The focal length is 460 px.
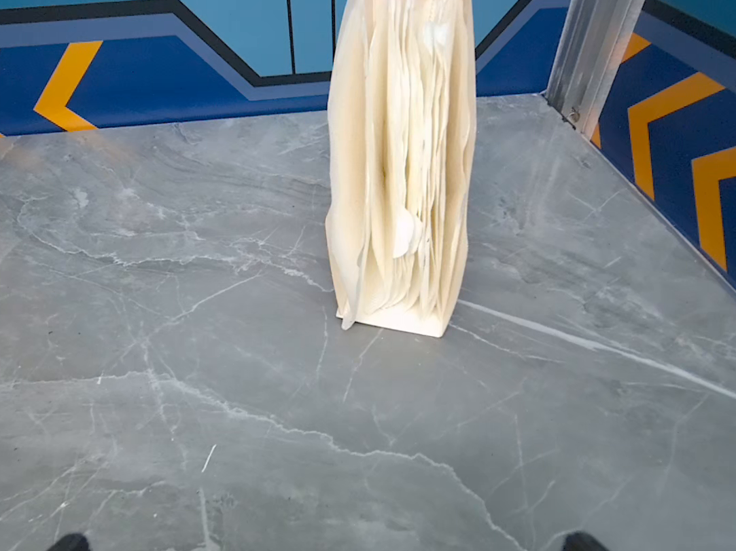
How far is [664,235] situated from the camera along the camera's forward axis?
0.981 ft

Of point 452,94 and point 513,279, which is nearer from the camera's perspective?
point 452,94

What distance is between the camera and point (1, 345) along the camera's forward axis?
0.723 ft

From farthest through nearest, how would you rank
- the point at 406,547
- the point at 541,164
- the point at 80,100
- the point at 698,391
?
the point at 80,100 > the point at 541,164 > the point at 698,391 > the point at 406,547

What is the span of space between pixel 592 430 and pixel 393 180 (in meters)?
0.133

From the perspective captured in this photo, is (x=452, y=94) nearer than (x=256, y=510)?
No

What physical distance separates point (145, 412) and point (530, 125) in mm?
351

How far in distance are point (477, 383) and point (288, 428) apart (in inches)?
3.53

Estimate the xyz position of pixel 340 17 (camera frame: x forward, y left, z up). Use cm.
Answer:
(40.3, 2.6, 20.8)

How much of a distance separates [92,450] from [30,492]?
0.026m

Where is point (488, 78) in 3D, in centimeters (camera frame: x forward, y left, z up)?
(46.5, -11.5, 17.9)

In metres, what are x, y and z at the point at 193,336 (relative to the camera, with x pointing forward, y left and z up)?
(0.229, 0.091, -0.030)

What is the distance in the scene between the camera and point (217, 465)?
0.184 metres

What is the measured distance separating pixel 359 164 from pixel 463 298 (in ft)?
0.315

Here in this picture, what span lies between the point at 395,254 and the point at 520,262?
0.104 metres

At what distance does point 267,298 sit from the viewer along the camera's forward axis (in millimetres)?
250

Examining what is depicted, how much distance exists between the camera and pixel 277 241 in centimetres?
28.3

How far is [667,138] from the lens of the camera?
38.9cm

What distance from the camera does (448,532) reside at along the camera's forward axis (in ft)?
0.562

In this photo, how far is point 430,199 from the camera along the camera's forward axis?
0.203m

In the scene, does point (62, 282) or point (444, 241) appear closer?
point (444, 241)

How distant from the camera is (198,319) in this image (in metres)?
0.238

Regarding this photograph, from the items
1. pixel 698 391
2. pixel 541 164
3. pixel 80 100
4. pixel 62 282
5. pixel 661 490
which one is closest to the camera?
pixel 661 490
